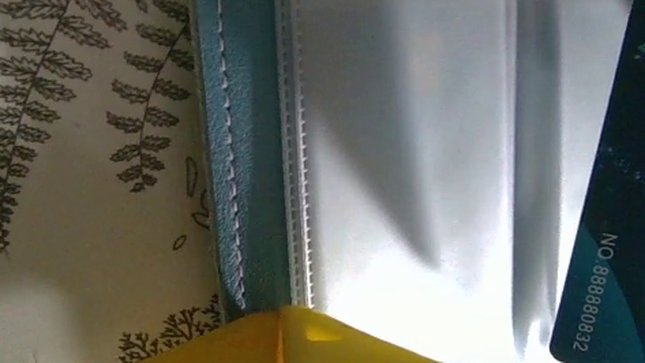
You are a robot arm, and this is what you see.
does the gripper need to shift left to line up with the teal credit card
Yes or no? No.
